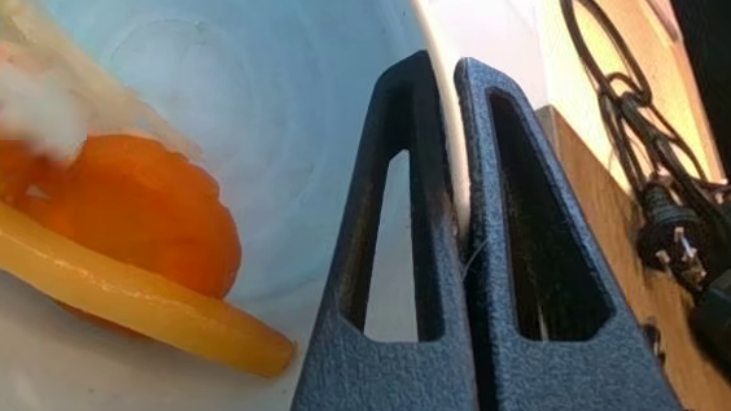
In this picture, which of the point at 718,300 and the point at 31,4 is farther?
the point at 718,300

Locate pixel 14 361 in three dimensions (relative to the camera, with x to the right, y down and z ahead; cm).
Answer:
(-6.7, 2.9, 16.4)

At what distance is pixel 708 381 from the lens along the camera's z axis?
1.505ft

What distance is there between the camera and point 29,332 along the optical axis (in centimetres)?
16.7

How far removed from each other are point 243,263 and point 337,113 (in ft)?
0.120

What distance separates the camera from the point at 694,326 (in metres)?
0.472

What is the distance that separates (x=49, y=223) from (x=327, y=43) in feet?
0.192

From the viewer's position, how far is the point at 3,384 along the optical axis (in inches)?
6.37

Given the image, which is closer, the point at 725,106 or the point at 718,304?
the point at 718,304

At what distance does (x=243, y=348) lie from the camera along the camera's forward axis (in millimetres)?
154

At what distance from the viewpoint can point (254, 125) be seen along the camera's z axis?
0.166 metres

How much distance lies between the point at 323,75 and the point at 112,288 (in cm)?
5.3

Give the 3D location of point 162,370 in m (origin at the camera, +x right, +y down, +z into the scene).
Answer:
(-0.040, 0.032, 0.170)

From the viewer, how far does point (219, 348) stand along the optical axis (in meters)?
0.152

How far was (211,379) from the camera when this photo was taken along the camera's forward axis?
167 millimetres

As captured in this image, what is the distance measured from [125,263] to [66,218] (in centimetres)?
1.3

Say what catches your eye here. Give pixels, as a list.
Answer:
- white dish (65,71)

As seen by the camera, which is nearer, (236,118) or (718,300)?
(236,118)
